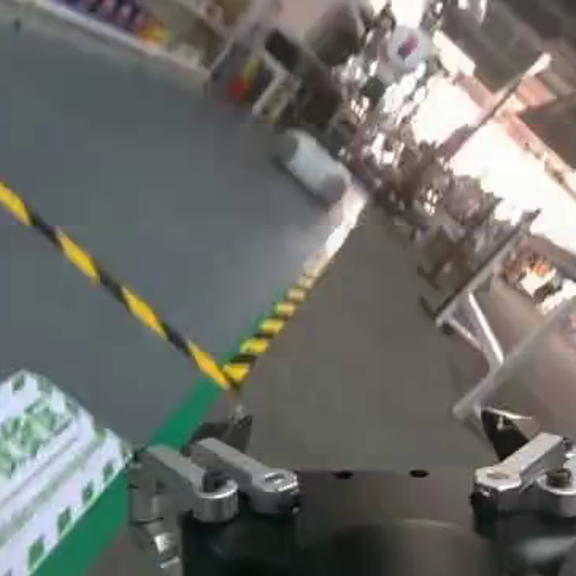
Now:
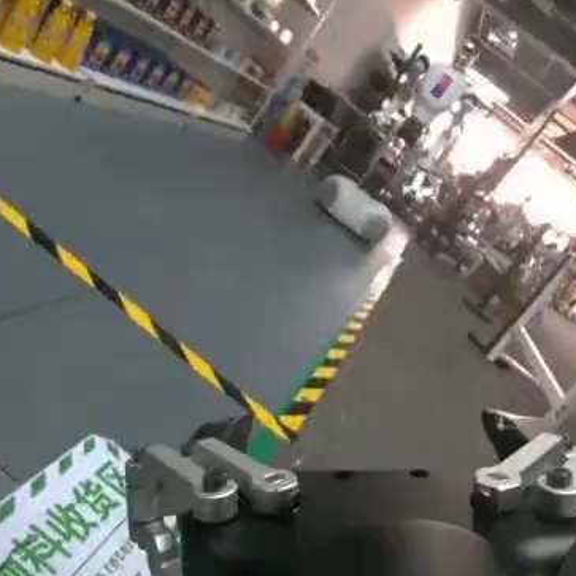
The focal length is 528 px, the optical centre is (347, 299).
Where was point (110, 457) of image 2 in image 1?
[41, 396]
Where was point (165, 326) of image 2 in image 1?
[107, 270]
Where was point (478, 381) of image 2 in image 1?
[424, 345]
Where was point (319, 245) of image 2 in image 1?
[274, 200]
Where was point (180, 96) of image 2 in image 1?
[133, 30]
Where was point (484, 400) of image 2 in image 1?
[431, 364]
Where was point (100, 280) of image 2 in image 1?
[37, 217]
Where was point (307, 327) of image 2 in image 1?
[256, 281]
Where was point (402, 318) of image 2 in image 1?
[353, 279]
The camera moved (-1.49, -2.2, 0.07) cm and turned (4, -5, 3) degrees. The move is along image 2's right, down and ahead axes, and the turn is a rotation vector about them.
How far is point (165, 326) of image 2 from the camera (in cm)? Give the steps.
Same point in image 1: (107, 270)
Lens distortion: small
With the camera's turn undone = (107, 270) rotated by (-4, 5, -3) degrees = (161, 318)
Parallax in y = 318 − 326 = -8 px, too small to triangulate
Estimated depth ≈ 123.0 cm
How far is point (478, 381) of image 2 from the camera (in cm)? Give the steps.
Same point in image 1: (424, 345)
Lens distortion: small
With the camera's turn undone = (424, 345) rotated by (-4, 5, -3) degrees = (476, 378)
Parallax in y = 378 − 381 = -3 px, too small to triangulate
Estimated depth ≈ 277.6 cm
